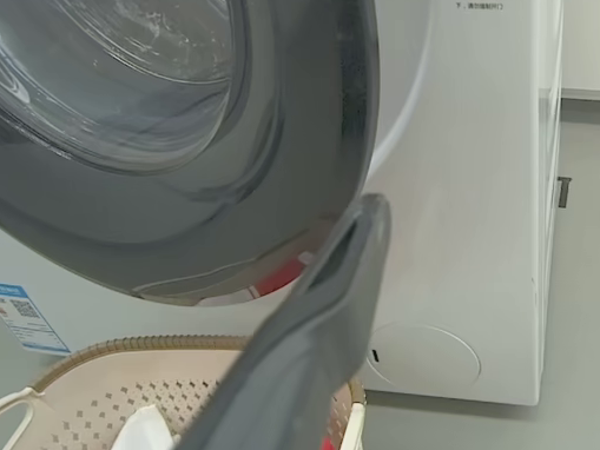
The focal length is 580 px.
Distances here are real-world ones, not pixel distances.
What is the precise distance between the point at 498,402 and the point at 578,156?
47.5 centimetres

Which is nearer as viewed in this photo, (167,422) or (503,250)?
(503,250)

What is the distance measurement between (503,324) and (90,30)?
0.38m

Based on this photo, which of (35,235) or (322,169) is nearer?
(322,169)

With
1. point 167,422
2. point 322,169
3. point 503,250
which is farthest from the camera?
point 167,422

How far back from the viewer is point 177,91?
0.45 metres

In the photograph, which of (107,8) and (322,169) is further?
(107,8)

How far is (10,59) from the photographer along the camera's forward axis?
1.570 feet

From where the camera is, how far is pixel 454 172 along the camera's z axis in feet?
1.22

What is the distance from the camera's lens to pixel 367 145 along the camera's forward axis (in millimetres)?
275

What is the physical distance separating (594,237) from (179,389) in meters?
0.50

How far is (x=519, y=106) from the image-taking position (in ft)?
1.06

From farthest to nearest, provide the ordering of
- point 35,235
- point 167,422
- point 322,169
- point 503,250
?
point 167,422 → point 35,235 → point 503,250 → point 322,169

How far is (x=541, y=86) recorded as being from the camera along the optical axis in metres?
0.34

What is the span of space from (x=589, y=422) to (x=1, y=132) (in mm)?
532

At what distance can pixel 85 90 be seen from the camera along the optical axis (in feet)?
1.59

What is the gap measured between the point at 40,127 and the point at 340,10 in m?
0.31

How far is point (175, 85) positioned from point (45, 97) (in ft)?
0.31

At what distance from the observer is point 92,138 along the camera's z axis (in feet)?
1.52

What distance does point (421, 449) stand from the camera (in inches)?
21.30

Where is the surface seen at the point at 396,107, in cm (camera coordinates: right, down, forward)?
(5.9, -7.5, 37.2)

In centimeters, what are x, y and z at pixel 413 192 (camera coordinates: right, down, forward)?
(7.4, -2.1, 39.5)

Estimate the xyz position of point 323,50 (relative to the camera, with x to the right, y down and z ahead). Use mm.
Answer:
(9, -75, 253)
